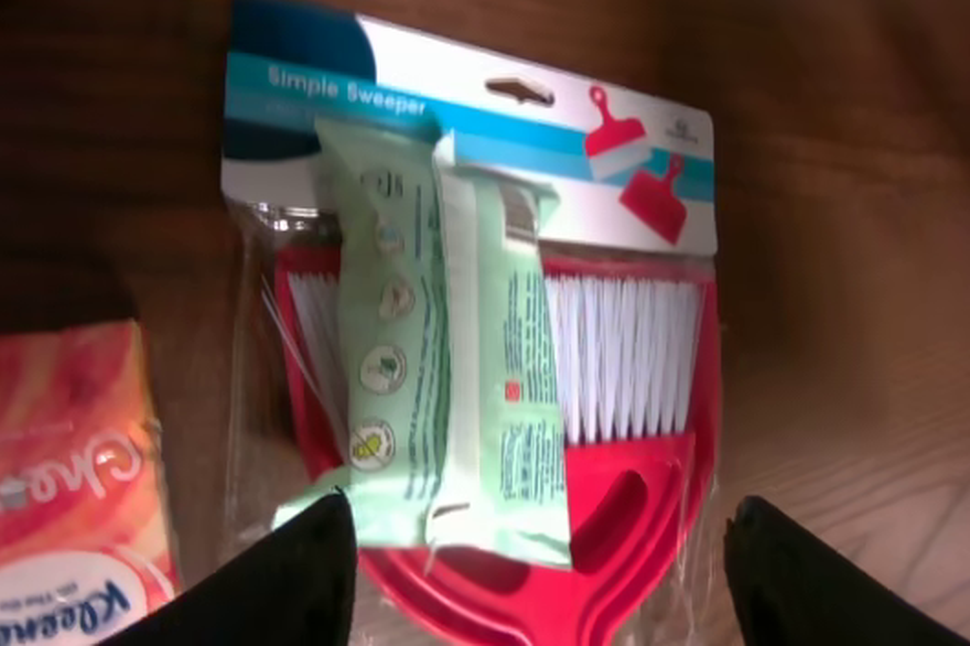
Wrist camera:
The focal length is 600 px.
(1) How far apart are the fingertips and the orange tissue pack at x=44, y=500? Answer in a sentence.
Solution: The orange tissue pack at x=44, y=500 is 12.3 cm away.
(2) How deep is the pale green pack at x=438, y=354 relative to the fingertips, in the gripper's pointing direction? Tell me briefly.
Solution: 7.9 cm.
(3) How much reach is still needed along the approach axis to get level with the blue-topped card at x=500, y=114? Tell me briefly.
Solution: Roughly 16.3 cm.
(4) Q: in the gripper frame, how should the end effector translate to align with the blue-topped card at x=500, y=114? Answer in a sentence.
Solution: Shift it 1.7 cm to the left and 4.2 cm up.
(5) How much lateral travel brings the tool tip in line with the pale green pack at x=438, y=354? Tell me briefly.
Solution: Something like 3.1 cm to the left.
